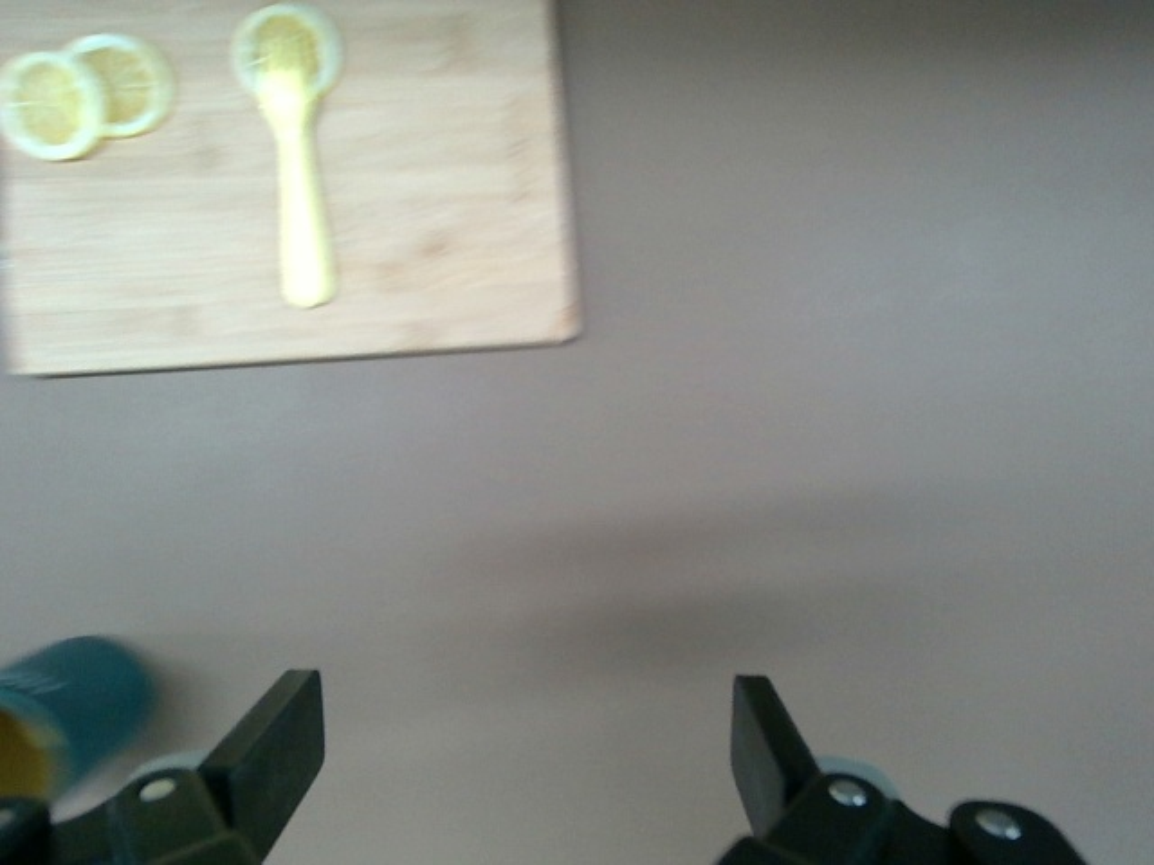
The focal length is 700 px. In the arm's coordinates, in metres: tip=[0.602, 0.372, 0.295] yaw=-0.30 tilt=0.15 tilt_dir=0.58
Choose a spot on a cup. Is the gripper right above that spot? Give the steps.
Cup: pixel (78, 698)
Where the gripper would land: (516, 528)
Gap right in the picture ≈ -0.245 m
Gap up in the picture ≈ -0.082 m
Picture right, in the arm's axes = (cos(yaw), sin(yaw)) = (cos(-0.30), sin(-0.30)) = (0.955, -0.296)
Picture up, in the arm's axes = (-sin(yaw), cos(yaw)) = (0.296, 0.955)
Move = gap right × picture right + gap up × picture up = -0.245 × (0.955, -0.296) + (-0.082) × (0.296, 0.955) = (-0.258, -0.006) m
Goal = tip + move = (0.602, 0.372) + (-0.258, -0.006) = (0.344, 0.366) m
Length of the move = √((-0.258)² + (-0.006)²) = 0.258 m
Lined up (within 0.02 m)? 0.258 ≥ 0.02, so no
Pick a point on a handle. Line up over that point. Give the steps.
Handle: pixel (307, 244)
Where the gripper would land: (516, 528)
Gap right in the picture ≈ -0.126 m
Gap up in the picture ≈ 0.180 m
Picture right, in the arm's axes = (cos(yaw), sin(yaw)) = (cos(-0.30), sin(-0.30)) = (0.955, -0.296)
Picture up, in the arm's axes = (-sin(yaw), cos(yaw)) = (0.296, 0.955)
Move = gap right × picture right + gap up × picture up = -0.126 × (0.955, -0.296) + 0.180 × (0.296, 0.955) = (-0.067, 0.209) m
Goal = tip + move = (0.602, 0.372) + (-0.067, 0.209) = (0.535, 0.581) m
Length of the move = √((-0.067)² + 0.209²) = 0.219 m
Lined up already (within 0.02 m)? 0.219 ≥ 0.02, so no
